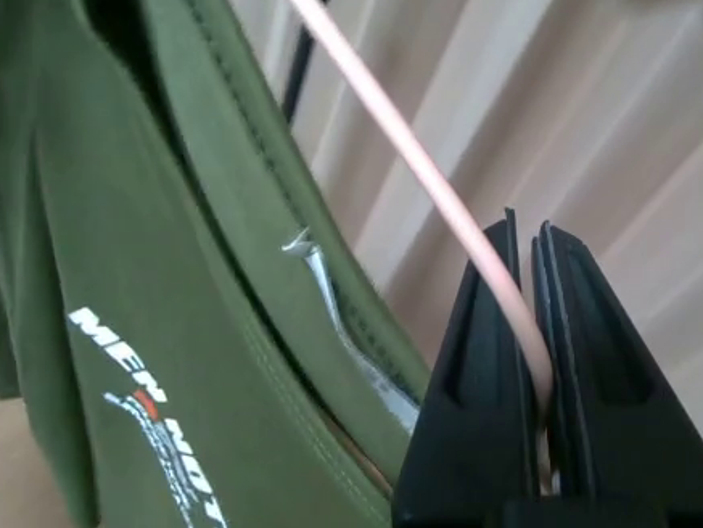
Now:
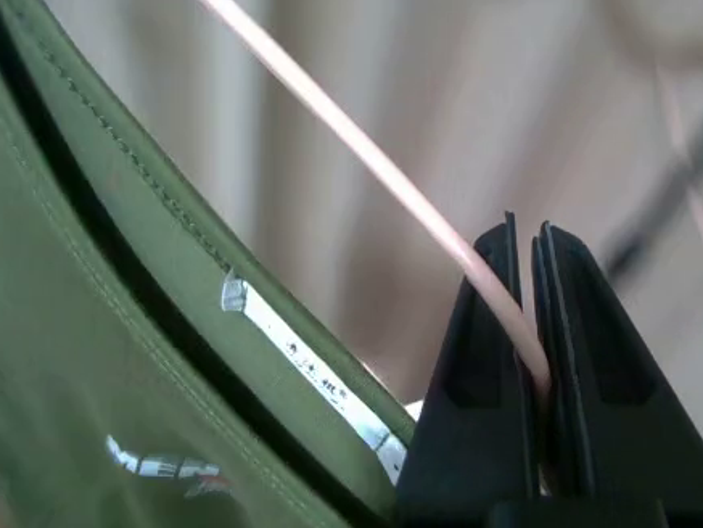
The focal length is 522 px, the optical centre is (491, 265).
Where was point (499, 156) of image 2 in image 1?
[683, 266]
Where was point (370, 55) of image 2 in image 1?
[592, 132]
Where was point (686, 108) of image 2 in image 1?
out of view
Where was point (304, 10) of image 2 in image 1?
[547, 75]
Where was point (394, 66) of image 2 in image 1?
[612, 149]
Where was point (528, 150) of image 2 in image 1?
out of view
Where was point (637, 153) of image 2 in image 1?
out of view
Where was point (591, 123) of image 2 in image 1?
out of view
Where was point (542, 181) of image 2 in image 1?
out of view
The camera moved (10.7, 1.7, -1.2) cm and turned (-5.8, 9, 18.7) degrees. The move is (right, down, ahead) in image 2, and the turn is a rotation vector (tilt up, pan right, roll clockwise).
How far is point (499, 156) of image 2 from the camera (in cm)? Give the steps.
Match in image 1: (683, 266)
Lens distortion: small
Without the rotation = (683, 266) rotated by (5.8, -9, -18.7) degrees = (579, 168)
Parallax in x = 579 - 499 = 80 px
Pixels from centre = 579 - 491 = 88 px
Depth = (focal length * move right - pixels from centre * move ahead) / parallax = (522 * 10.7 - 88 * (-1.2)) / 80 = (5585.4 - (-105.6)) / 80 = 5691 / 80 = 71.1 cm
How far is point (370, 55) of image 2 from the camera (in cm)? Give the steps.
Match in image 1: (592, 132)
Lens distortion: small
Without the rotation = (592, 132) rotated by (5.8, -9, -18.7) degrees = (455, 64)
Parallax in x = 455 - 370 = 85 px
Pixels from centre = 455 - 491 = -36 px
Depth = (focal length * move right - pixels from centre * move ahead) / parallax = (522 * 10.7 - (-36) * (-1.2)) / 85 = (5585.4 - 43.2) / 85 = 5542.2 / 85 = 65.2 cm
